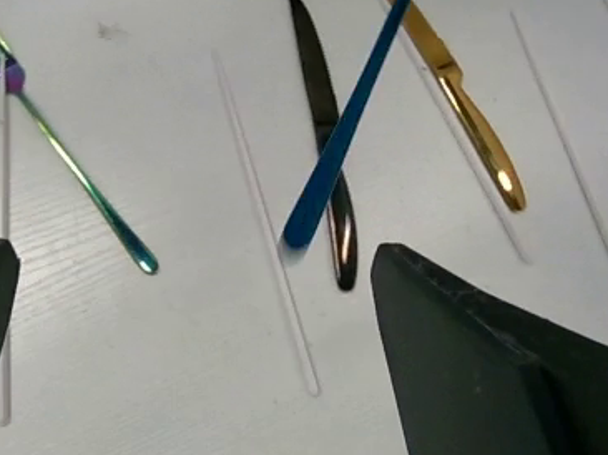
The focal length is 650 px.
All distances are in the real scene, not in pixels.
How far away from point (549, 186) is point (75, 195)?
12.32 inches

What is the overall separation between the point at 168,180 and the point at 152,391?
0.424 ft

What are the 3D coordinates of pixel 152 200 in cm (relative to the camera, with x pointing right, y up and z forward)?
(-9.6, 1.7, 40.2)

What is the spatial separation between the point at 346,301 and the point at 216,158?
0.399ft

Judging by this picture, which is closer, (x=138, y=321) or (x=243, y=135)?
(x=138, y=321)

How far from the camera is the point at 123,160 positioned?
0.405m

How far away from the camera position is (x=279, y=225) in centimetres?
41.5

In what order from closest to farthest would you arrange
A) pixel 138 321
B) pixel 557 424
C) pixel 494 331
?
pixel 557 424 → pixel 494 331 → pixel 138 321

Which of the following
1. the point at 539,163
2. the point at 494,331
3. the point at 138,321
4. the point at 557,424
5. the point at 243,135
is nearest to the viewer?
the point at 557,424

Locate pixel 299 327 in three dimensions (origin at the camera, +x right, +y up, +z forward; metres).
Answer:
(-0.004, -0.060, 0.401)

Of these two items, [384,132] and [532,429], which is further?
[384,132]

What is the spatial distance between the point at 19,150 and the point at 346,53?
231 millimetres

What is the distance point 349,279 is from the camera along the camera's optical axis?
1.353ft

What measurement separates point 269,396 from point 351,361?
0.054 metres

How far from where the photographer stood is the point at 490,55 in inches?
18.71

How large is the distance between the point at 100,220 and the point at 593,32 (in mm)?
381

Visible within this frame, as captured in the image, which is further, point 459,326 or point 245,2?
point 245,2

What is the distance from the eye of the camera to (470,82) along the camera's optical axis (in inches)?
18.38

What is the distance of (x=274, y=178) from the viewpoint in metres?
0.422

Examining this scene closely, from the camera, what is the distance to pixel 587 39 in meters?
0.494

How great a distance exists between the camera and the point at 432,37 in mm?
468

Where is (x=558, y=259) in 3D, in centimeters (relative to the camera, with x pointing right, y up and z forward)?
(16.3, -2.0, 44.6)

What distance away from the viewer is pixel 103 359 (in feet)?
1.228
